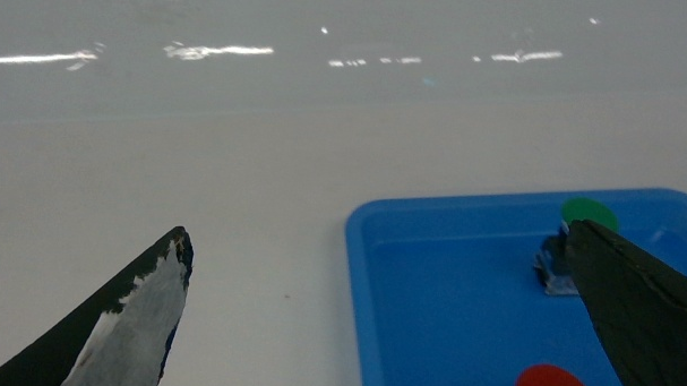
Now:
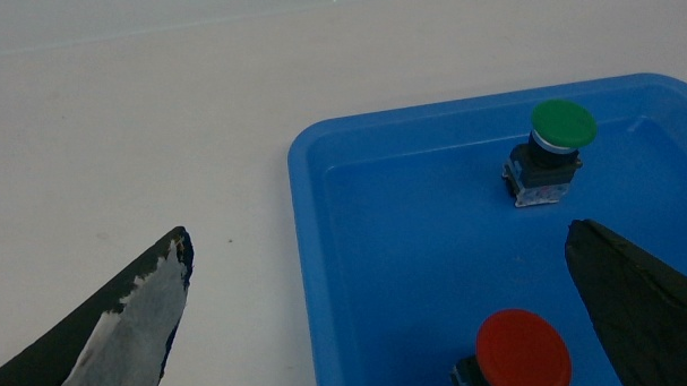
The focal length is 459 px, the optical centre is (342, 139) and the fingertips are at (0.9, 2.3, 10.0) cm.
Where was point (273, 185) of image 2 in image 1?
[328, 252]
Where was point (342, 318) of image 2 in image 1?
[389, 373]
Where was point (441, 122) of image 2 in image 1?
[481, 212]
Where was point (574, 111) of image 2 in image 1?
[599, 207]
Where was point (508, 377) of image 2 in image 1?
out of view
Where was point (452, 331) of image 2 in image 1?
out of view
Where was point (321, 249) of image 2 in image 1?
[374, 307]
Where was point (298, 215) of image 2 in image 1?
[353, 278]
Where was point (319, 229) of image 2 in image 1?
[372, 290]
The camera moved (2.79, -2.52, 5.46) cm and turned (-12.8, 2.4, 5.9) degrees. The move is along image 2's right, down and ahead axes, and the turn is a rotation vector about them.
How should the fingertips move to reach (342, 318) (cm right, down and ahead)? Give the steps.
Same point in image 1: (389, 373)
Lens distortion: small
Without the rotation = (389, 373) rotated by (12.8, -2.4, -5.9) degrees = (383, 250)
Parallax in y = 250 - 318 = -68 px
Pixels from centre = 250 - 139 = 111 px
Depth = (focal length * move down - pixels from centre * move ahead) / parallax = (459 * (-2.52) - 111 * 5.46) / (-68) = (-1156.68 - 606.06) / (-68) = -1762.74 / (-68) = 25.9 cm
Right of the camera = (x - centre x) * depth / focal length = (342 - 342) * 25.9 / 459 = 0.0 cm
Down from the camera = (y - centre y) * depth / focal length = (318 - 139) * 25.9 / 459 = 10.1 cm
From the fingertips = (right, down, depth) - fingertips = (0.0, 10.1, 25.9) - (0.9, 2.3, 10.0) = (-0.9, 7.8, 15.9) cm
Between the fingers? no
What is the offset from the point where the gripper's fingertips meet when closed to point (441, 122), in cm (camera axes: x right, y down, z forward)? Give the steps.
Same point in image 1: (481, 212)
Lens distortion: small
Without the rotation = (481, 212) rotated by (12.8, -2.4, -5.9) degrees = (461, 95)
Parallax in y = 95 - 122 = -27 px
Pixels from centre = 95 - 139 = -44 px
Depth = (focal length * move down - pixels from centre * move ahead) / parallax = (459 * (-2.52) - (-44) * 5.46) / (-27) = (-1156.68 - (-240.24)) / (-27) = -916.44 / (-27) = 33.9 cm
Right of the camera = (x - centre x) * depth / focal length = (441 - 342) * 33.9 / 459 = 7.3 cm
Down from the camera = (y - centre y) * depth / focal length = (122 - 139) * 33.9 / 459 = -1.3 cm
From the fingertips = (right, down, depth) - fingertips = (7.3, -1.3, 33.9) - (0.9, 2.3, 10.0) = (6.4, -3.6, 23.9) cm
Between the fingers? no
